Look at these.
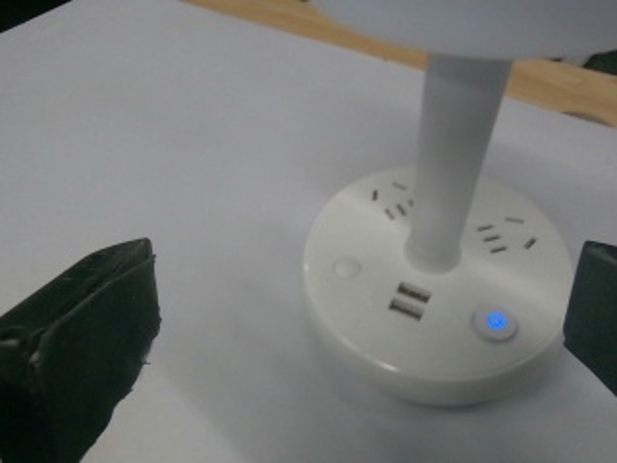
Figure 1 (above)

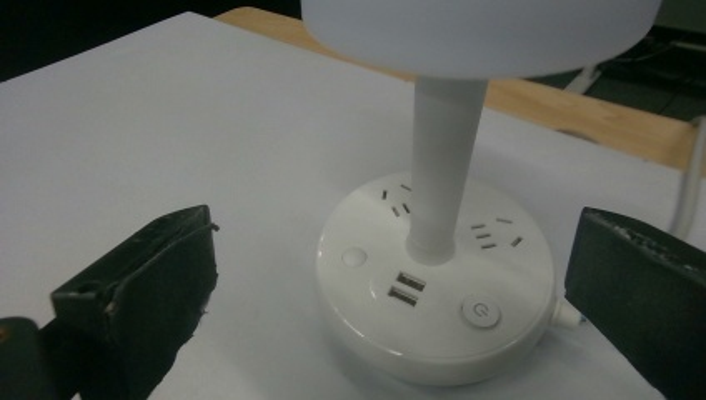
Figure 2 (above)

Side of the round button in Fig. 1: right.
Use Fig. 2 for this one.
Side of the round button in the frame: right.
